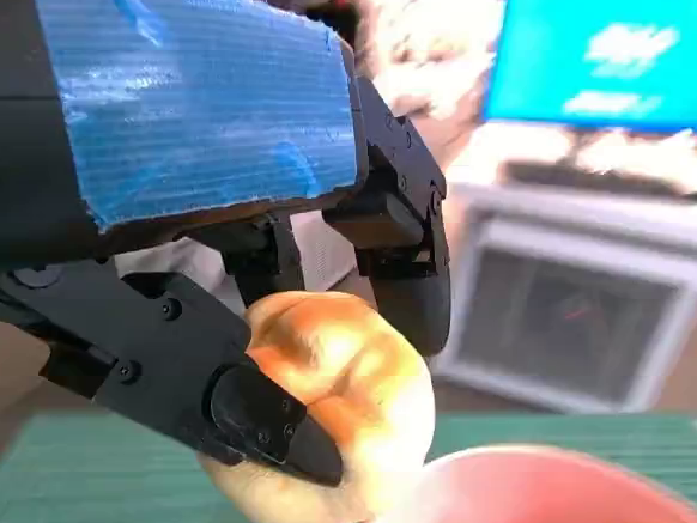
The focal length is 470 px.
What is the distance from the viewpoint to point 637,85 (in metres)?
0.984

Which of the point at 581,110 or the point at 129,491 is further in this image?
the point at 581,110

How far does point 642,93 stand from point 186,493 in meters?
1.124

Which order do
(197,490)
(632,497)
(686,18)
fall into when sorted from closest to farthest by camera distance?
(632,497) < (197,490) < (686,18)

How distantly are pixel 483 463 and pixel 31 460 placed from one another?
0.305 meters

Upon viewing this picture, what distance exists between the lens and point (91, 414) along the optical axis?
1.213 ft

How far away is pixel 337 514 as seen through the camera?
12.3 cm

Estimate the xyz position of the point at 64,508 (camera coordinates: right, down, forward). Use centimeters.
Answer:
(-18.1, 15.7, 29.7)

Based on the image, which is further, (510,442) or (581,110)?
(581,110)

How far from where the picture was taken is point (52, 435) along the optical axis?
34.8 centimetres

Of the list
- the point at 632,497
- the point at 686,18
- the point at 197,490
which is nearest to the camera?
the point at 632,497

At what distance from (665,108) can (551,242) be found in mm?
380

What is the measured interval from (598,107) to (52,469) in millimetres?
1126

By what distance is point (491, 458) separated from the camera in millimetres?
248

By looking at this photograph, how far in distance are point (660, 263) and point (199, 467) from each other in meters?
0.967

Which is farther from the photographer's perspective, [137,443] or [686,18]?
[686,18]

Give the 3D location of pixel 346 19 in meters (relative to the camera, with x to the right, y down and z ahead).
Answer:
(-0.007, -1.001, 1.938)

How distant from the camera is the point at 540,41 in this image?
97.5cm

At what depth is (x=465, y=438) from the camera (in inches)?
15.28

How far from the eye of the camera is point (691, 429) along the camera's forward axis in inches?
16.58

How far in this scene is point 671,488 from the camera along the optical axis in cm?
35.7

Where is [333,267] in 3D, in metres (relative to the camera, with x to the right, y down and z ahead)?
(-0.069, 0.028, 2.186)

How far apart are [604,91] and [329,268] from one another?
1.370m
